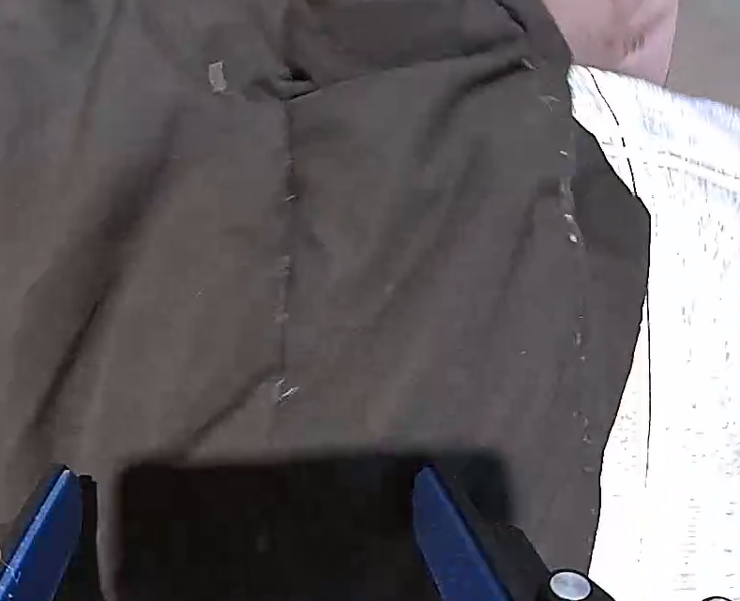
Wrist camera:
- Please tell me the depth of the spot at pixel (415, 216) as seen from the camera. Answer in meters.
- Around 0.178m.
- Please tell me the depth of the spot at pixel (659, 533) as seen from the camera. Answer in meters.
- Around 0.200m.
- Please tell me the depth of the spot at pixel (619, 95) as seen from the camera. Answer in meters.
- Around 0.290m.
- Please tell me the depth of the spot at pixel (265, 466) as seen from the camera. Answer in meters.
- Around 0.149m.
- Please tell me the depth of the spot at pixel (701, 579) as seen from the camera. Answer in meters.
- Around 0.190m.
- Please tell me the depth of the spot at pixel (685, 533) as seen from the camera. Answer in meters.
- Around 0.199m.
